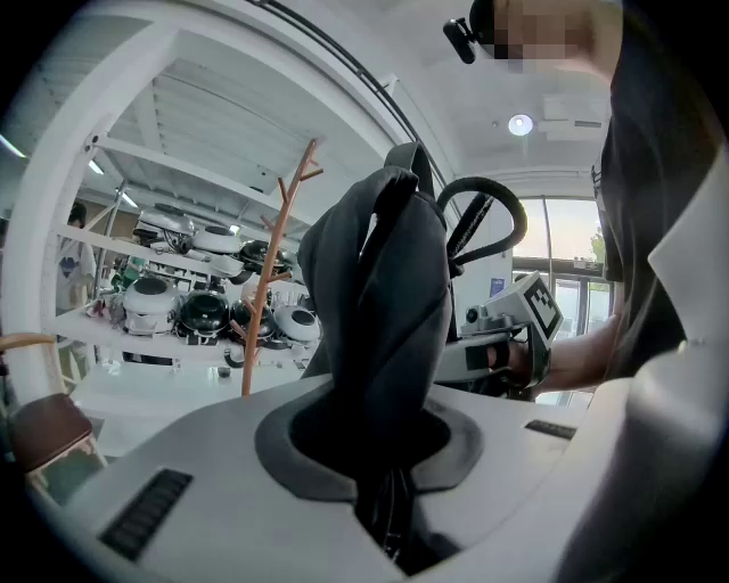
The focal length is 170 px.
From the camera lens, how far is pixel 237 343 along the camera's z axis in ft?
3.090

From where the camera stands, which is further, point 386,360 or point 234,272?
point 234,272

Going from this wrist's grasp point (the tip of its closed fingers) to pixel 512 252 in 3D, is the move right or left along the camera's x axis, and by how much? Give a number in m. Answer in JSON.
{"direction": "right", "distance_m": 4.058}

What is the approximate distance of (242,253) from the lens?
102.8 centimetres

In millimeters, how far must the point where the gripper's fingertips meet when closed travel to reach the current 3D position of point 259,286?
642

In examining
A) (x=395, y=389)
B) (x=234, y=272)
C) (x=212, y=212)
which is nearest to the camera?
(x=395, y=389)

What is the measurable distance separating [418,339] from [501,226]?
5706mm

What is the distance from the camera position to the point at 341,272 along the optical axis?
8.2 cm

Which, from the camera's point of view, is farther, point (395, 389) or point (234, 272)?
point (234, 272)

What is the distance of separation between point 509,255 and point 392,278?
560.9cm

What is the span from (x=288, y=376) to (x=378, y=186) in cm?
189.5

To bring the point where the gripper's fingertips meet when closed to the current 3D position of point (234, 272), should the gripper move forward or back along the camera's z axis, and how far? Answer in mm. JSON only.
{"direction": "forward", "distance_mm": 676}

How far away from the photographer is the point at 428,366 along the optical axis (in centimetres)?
7.2

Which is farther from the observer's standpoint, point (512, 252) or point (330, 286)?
point (512, 252)

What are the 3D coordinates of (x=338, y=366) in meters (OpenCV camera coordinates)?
(-0.013, 0.037, 0.083)

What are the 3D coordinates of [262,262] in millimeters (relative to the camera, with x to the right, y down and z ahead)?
(-671, -196, 1022)

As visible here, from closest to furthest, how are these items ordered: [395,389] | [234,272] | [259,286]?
[395,389] → [259,286] → [234,272]

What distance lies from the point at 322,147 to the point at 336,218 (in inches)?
86.93

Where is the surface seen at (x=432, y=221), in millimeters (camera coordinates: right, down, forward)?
(33, -35, 78)

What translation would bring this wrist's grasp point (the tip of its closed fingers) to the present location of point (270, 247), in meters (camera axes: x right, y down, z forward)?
(-0.375, -0.227, 0.499)

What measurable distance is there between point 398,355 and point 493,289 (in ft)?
17.148

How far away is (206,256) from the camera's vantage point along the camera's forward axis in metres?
0.730

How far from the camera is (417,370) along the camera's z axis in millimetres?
72

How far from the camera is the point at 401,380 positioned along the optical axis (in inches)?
2.85

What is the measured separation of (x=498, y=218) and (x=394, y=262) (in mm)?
5792

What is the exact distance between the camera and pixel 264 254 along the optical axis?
104.9 centimetres

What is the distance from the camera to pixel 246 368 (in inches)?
22.36
